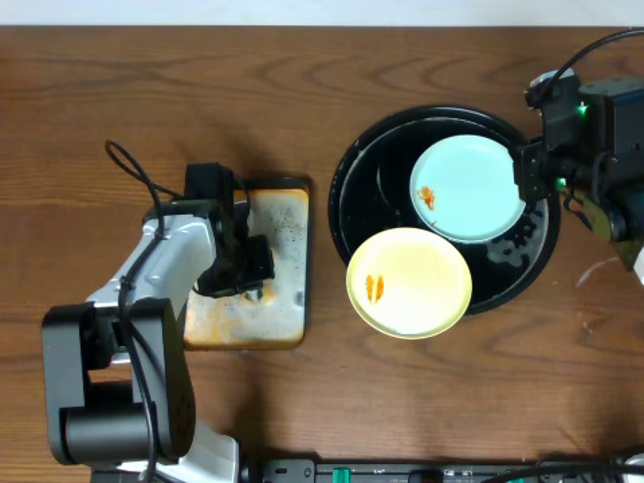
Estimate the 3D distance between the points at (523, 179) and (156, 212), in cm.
39.7
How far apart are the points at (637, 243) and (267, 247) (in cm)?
49.0
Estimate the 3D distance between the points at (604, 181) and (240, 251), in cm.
44.8
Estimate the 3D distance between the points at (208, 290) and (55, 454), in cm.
37.9
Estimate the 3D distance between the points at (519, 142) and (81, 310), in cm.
48.3
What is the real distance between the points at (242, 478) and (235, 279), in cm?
24.7
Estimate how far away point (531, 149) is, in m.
0.66
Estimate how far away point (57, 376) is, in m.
0.46
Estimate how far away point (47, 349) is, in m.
0.46
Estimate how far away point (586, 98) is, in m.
0.56
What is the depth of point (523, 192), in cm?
67.1
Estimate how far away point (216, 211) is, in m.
0.68
